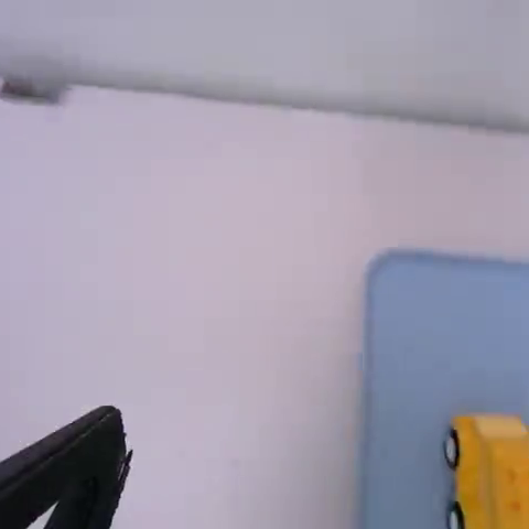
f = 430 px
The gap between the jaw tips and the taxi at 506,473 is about 22.5 cm.
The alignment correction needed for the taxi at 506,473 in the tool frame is 11.0 cm to the right and 15.9 cm down.
